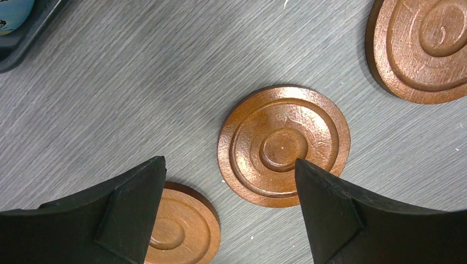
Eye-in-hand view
- State the lateral offset of the brown ringed coaster at x=416, y=38 with respect to the gripper tips. (in inches)
= 5.2 right
- 1.5in forward along the gripper axis — would that still leave it short of the brown ringed coaster at x=416, y=38? Answer yes or no.
= yes
